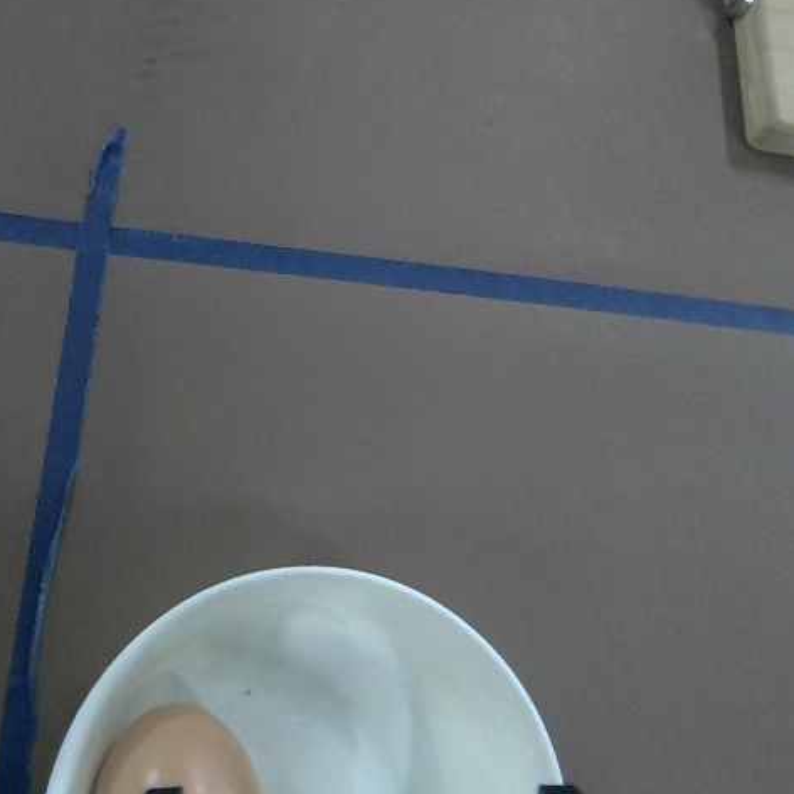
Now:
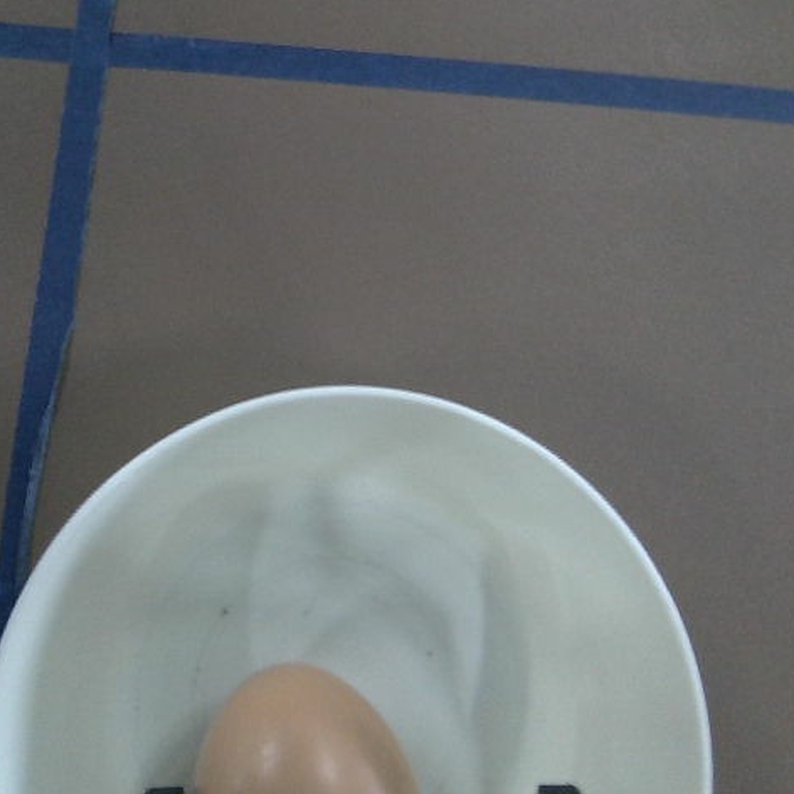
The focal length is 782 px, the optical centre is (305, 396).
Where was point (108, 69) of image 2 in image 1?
[108, 257]
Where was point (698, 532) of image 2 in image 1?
[559, 634]
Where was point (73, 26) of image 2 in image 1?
[80, 220]
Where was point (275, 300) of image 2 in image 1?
[238, 447]
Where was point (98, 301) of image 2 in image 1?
[96, 446]
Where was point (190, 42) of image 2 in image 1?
[175, 237]
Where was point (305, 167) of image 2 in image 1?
[263, 340]
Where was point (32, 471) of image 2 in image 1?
[40, 585]
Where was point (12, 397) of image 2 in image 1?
[25, 524]
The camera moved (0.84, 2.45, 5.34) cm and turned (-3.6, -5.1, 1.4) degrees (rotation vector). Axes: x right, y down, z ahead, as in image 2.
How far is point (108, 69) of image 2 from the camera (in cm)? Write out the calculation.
In image 1: (108, 257)
Lens distortion: small
With the camera's turn undone = (108, 257) rotated by (3.6, 5.1, -1.4) degrees = (175, 213)
Shift in y = 213 − 69 = 144 px
Pixels from centre = 213 − 396 = -183 px
Depth = (focal length × move down − pixels from centre × move ahead) / shift = (782 × 2.45 − (-183) × 5.34) / 144 = (1915.9 − (-977.22)) / 144 = 2893.12 / 144 = 20.1 cm
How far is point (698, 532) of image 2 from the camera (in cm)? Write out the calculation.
In image 1: (559, 634)
Lens distortion: small
With the camera's turn undone = (559, 634) rotated by (3.6, 5.1, -1.4) degrees = (639, 581)
Shift in x = 639 − 698 = -59 px
Pixels from centre = 639 − 305 = 334 px
Depth = (focal length × move right − pixels from centre × move ahead) / shift = (782 × 0.84 − 334 × 5.34) / (-59) = (656.88 − 1783.56) / (-59) = -1126.68 / (-59) = 19.1 cm
